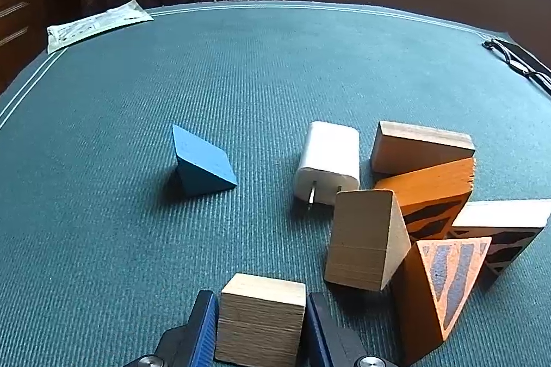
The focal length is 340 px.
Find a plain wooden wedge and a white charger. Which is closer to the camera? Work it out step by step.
Plain wooden wedge: at (367, 240), depth: about 12.4 cm
White charger: at (329, 163), depth: about 15.3 cm
Compare the depths: 12.4 < 15.3
Closer to the camera: plain wooden wedge
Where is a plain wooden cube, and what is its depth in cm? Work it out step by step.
Position in the image: (261, 324)
Endpoints: (219, 317), (301, 329)
Span in pixels = sqrt((301 - 219)^2 + (329 - 317)^2) = 83 px
Physical span: about 2.9 cm
Depth = focal length * physical span / span in pixels = 340 * 2.9 / 83 = 11.9 cm
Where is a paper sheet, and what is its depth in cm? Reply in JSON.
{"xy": [98, 25], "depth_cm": 36.0}
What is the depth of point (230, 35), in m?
0.321
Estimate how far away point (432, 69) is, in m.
0.285
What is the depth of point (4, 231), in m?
0.153
